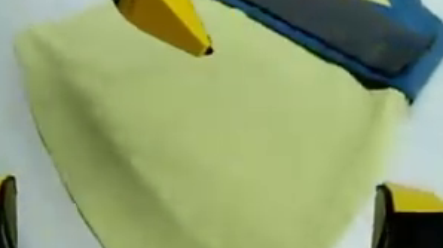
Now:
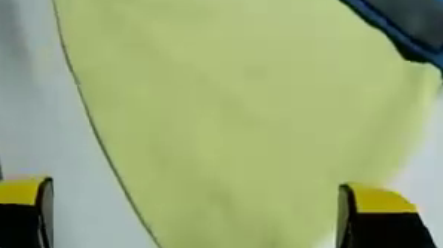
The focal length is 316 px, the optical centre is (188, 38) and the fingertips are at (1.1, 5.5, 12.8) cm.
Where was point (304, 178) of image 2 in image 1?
[277, 218]
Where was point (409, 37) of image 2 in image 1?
[368, 67]
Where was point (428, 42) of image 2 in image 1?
[388, 67]
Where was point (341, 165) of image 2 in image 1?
[312, 200]
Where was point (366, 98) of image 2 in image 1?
[329, 135]
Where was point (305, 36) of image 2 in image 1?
[263, 85]
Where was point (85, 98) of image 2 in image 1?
[59, 167]
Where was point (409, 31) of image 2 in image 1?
[368, 61]
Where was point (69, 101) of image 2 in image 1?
[44, 170]
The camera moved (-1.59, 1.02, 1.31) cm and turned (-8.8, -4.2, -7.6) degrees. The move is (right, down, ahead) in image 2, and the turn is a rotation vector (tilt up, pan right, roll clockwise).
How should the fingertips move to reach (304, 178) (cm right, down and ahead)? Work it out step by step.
In image 1: (277, 218)
Lens distortion: too large to triangulate
Depth by eye ≈ 16.3 cm
Right of the camera ≈ 6.7 cm
Down from the camera ≈ 8.2 cm
Offset = (right, down, depth) − fingertips = (6.7, 8.2, 16.3) − (1.1, 5.5, 12.8) = (5.6, 2.7, 3.5) cm
Between the fingers? no
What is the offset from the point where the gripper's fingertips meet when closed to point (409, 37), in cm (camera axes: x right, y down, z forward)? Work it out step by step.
In image 1: (368, 67)
Lens distortion: too large to triangulate
Depth by eye ≈ 22.3 cm
Right of the camera ≈ 18.9 cm
Down from the camera ≈ 0.0 cm
Offset = (right, down, depth) − fingertips = (18.9, 0.0, 22.3) − (1.1, 5.5, 12.8) = (17.8, -5.5, 9.5) cm
Between the fingers? no
